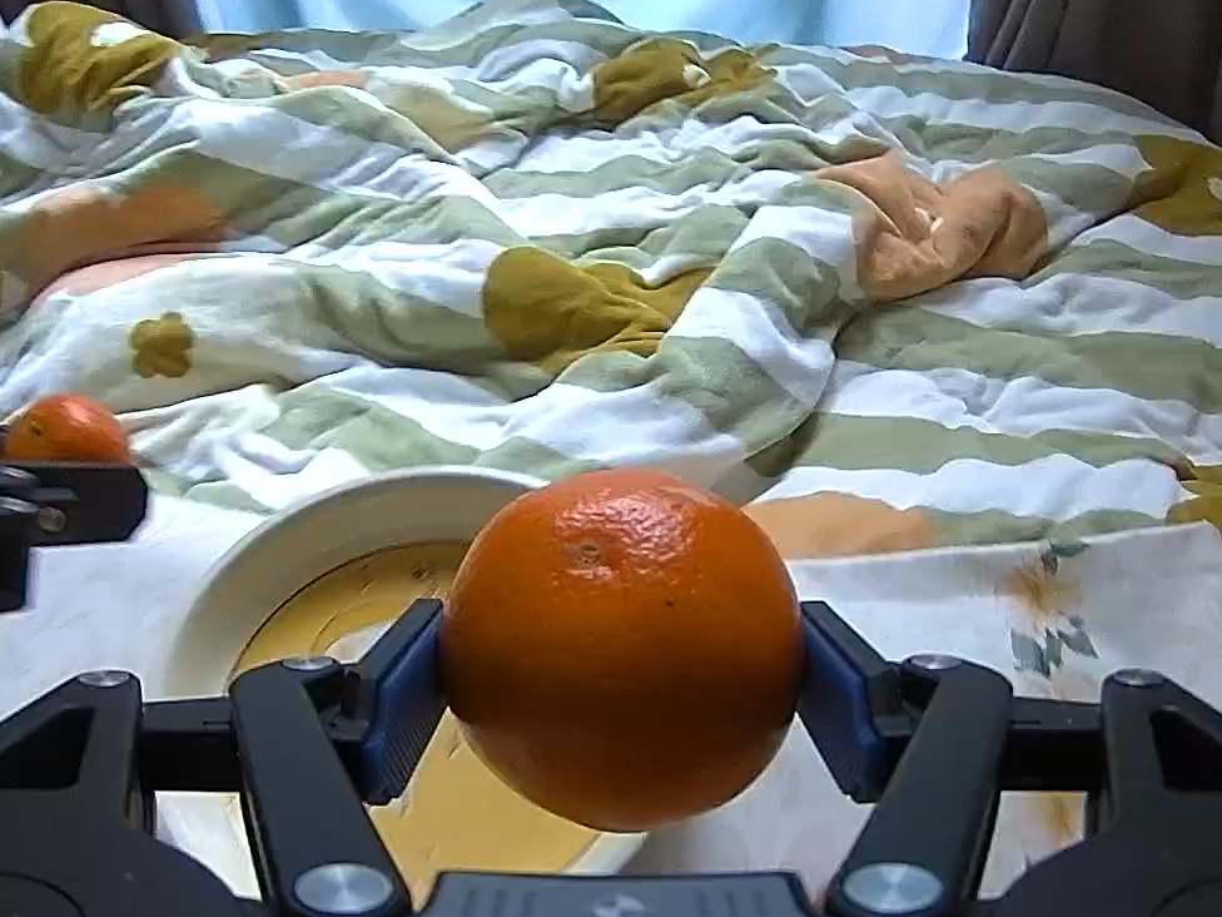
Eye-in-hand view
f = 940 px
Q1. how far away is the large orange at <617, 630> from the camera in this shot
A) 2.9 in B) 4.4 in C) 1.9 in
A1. B

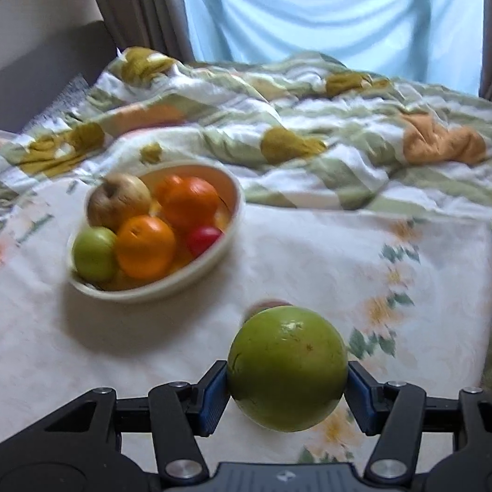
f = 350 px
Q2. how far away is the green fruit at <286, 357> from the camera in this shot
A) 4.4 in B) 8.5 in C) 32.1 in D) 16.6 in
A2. A

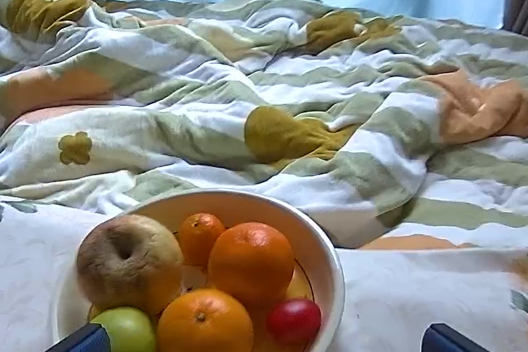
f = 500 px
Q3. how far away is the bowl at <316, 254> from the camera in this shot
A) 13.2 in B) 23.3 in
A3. A

